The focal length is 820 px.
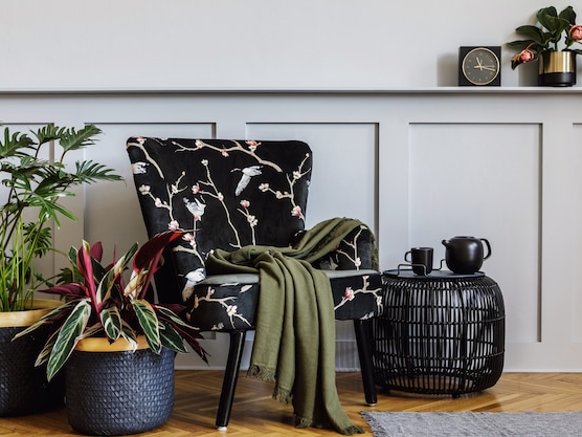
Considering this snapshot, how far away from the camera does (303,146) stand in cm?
317

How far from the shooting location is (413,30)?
3.39 meters

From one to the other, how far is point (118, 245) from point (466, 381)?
1497 mm

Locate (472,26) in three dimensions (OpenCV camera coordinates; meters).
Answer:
(0.75, -0.79, 3.38)

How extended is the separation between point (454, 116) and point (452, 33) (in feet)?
1.16

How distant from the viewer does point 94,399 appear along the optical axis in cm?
241

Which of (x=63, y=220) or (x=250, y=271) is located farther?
(x=63, y=220)

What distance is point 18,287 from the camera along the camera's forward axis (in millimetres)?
2718

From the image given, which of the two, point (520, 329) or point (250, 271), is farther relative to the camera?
point (520, 329)

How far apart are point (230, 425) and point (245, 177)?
0.96 m

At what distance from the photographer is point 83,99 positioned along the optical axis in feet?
11.0

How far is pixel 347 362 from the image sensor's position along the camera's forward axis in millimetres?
3376

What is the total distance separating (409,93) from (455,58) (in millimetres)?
259

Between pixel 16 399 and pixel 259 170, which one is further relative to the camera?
pixel 259 170

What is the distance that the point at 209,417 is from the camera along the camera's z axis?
8.65 ft

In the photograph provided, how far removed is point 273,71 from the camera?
3388mm

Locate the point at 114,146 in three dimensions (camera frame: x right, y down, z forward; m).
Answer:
(-0.72, -0.30, 3.37)

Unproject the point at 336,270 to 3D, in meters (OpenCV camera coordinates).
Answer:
(0.15, 0.18, 2.77)

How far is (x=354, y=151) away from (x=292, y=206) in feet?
1.48

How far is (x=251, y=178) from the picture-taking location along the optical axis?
10.1ft

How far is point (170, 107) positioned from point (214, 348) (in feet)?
3.29
